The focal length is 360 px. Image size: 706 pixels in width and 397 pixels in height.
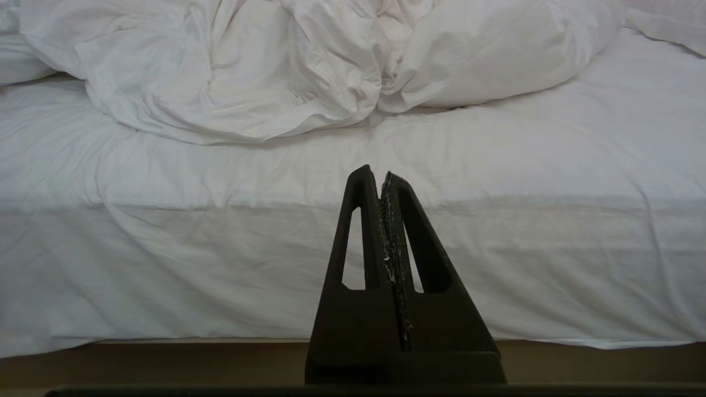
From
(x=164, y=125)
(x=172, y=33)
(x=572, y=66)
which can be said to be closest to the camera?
(x=164, y=125)

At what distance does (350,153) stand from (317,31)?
0.453 feet

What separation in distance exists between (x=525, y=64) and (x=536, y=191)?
0.179 meters

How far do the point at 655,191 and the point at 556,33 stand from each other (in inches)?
8.77

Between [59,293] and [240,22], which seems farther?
[240,22]

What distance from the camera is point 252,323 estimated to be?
46.1 centimetres

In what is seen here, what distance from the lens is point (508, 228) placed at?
38.3 cm

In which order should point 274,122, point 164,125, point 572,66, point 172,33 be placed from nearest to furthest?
point 274,122, point 164,125, point 572,66, point 172,33

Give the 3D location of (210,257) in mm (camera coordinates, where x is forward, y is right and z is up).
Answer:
(411, -164, -64)

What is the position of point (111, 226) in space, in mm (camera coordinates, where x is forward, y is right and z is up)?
(399, -271, -28)

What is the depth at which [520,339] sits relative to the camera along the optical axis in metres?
0.474

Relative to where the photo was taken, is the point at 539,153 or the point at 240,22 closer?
the point at 539,153

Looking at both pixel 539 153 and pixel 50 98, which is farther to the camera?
pixel 50 98

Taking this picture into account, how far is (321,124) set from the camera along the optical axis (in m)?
0.402

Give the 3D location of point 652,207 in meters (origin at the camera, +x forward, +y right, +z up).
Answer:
(0.372, 0.315, -0.005)

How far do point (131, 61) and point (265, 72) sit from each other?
24.3cm

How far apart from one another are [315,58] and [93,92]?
36.3cm

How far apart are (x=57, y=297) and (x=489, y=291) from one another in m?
0.532

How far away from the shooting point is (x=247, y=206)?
38.3cm

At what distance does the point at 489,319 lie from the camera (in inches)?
17.77

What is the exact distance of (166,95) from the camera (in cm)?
44.5

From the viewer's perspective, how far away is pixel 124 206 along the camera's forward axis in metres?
0.389

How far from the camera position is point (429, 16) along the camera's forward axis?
1.342 ft
